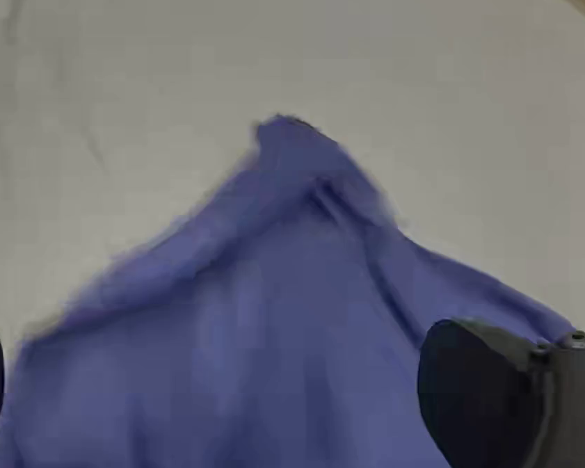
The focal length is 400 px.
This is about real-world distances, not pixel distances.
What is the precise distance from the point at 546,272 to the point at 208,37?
13.61 inches

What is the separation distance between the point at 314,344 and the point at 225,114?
0.556ft

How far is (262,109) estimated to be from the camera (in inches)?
11.21

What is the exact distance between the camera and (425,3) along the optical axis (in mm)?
480

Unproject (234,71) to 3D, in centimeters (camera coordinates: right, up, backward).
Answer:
(-4.6, 13.1, -29.9)

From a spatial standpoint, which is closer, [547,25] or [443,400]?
[443,400]

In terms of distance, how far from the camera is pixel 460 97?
0.36m

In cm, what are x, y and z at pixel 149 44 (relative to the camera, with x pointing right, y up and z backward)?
(-12.0, 16.0, -29.3)

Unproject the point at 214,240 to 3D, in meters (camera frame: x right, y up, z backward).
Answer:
(-0.043, -0.005, -0.220)

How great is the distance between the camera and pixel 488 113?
36.2 cm

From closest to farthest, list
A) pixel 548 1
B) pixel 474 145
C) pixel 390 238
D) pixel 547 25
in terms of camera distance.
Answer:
pixel 390 238 → pixel 474 145 → pixel 547 25 → pixel 548 1

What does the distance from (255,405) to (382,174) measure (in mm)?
176

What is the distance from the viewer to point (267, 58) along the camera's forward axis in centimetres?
31.8

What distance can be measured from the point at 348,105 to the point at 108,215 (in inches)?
8.16

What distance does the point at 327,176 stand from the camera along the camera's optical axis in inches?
10.31

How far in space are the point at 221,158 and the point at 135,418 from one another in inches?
6.50

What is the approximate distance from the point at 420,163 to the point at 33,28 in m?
0.36

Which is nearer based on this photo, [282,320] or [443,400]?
[443,400]

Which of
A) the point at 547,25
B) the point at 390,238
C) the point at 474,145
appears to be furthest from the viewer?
the point at 547,25

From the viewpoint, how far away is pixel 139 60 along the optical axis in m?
0.28

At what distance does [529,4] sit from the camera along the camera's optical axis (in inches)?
25.35

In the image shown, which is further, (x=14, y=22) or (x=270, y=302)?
(x=14, y=22)

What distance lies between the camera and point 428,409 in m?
0.09
